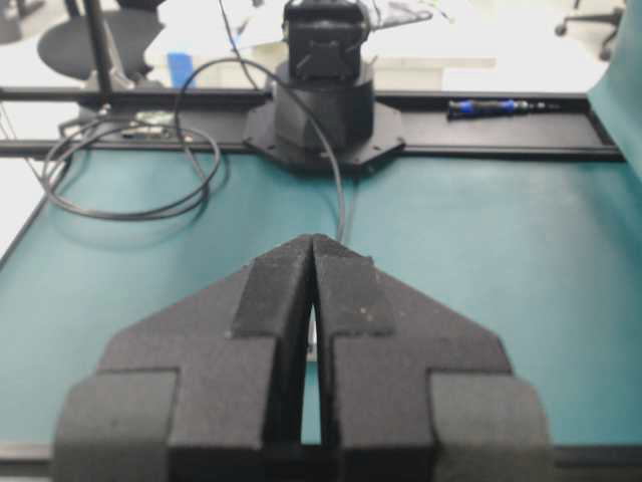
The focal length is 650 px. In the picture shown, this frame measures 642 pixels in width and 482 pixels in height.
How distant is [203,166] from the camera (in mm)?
819

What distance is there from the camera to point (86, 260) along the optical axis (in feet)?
2.128

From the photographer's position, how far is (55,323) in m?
0.568

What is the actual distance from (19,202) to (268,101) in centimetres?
39.2

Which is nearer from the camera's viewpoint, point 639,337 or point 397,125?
point 639,337

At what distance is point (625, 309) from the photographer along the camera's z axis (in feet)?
1.902

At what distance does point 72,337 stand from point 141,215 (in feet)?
0.614

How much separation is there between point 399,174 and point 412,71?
23.36 inches

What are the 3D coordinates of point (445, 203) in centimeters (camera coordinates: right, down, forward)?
(14.6, -5.2, 73.7)

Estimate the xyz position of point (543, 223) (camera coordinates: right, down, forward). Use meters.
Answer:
(0.244, -0.028, 0.702)

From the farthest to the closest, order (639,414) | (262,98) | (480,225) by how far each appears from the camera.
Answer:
1. (262,98)
2. (480,225)
3. (639,414)

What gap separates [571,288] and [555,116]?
408mm

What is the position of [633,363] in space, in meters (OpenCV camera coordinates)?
(0.254, 0.091, 0.523)

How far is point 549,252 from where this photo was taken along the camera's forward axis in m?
0.655

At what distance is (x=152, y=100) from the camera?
97.7 cm

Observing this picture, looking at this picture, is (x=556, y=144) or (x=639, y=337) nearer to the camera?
(x=639, y=337)

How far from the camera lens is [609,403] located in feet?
1.599

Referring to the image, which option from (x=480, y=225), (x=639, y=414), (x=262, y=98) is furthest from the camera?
(x=262, y=98)

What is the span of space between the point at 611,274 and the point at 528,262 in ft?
0.253

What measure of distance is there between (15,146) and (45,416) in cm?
50.1

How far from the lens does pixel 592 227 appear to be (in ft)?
2.284

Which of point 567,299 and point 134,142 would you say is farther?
point 134,142

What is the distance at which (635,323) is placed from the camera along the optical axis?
22.18 inches
